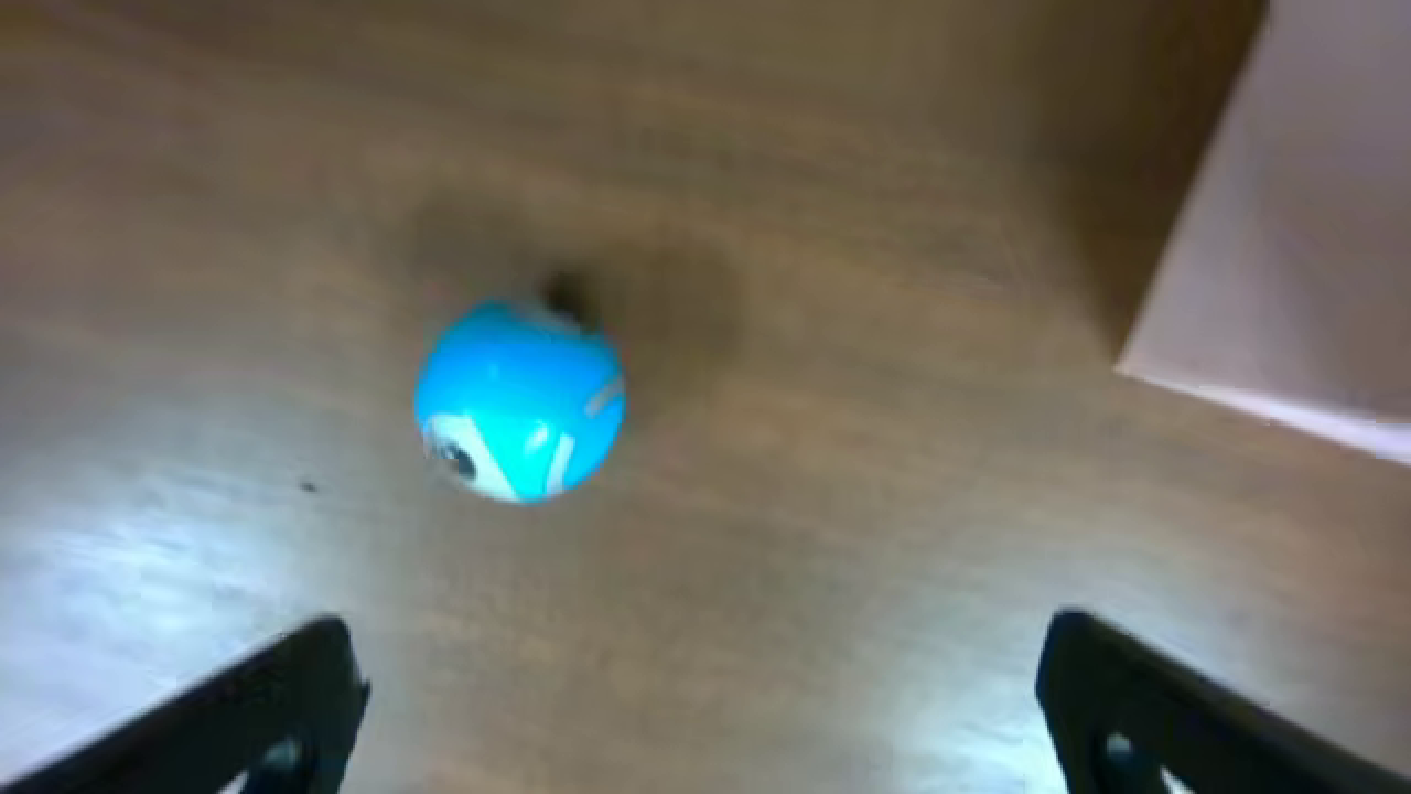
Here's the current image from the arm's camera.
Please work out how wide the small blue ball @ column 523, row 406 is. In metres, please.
0.059
